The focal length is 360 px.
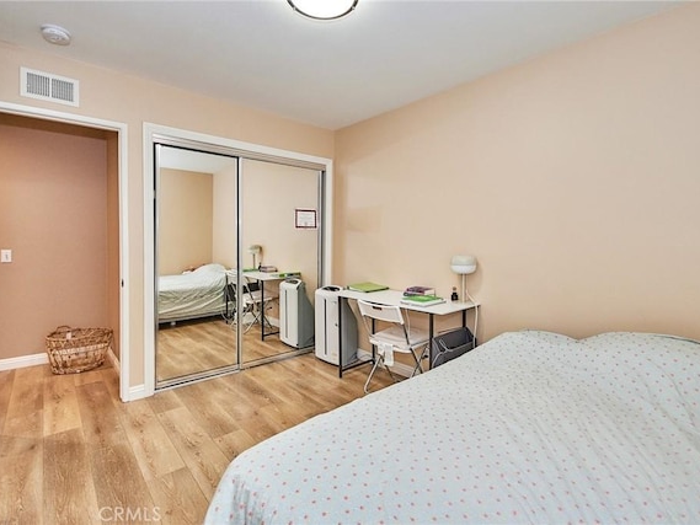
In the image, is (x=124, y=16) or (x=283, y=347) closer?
(x=124, y=16)

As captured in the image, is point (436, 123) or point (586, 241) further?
point (436, 123)

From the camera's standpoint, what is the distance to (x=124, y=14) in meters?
1.95

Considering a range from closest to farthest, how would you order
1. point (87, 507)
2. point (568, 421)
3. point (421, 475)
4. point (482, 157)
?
1. point (421, 475)
2. point (568, 421)
3. point (87, 507)
4. point (482, 157)

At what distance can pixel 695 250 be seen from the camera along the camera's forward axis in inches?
71.9

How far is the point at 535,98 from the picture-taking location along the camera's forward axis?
7.84 feet

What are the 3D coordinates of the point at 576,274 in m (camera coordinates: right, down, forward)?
(1.42, 0.08, 2.24)

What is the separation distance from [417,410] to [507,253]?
156cm

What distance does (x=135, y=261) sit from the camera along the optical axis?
275 centimetres

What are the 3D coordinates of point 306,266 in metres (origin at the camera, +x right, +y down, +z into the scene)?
(-0.48, 0.04, 3.98)

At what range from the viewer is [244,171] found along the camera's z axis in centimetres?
338

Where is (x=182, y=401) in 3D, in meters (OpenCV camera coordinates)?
(-1.30, 1.08, 2.79)

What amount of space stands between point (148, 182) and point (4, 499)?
6.73 feet

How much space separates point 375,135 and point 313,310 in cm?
196

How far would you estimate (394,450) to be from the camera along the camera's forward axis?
3.84 feet

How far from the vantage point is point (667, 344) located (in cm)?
170

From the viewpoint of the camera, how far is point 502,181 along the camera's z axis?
258 cm

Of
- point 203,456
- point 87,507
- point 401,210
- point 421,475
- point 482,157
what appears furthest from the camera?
point 401,210

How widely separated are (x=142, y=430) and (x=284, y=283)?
1863 mm

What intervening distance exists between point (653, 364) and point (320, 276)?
2988 mm

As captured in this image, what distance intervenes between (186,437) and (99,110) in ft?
7.69

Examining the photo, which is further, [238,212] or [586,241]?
[238,212]

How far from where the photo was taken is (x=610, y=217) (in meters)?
2.10
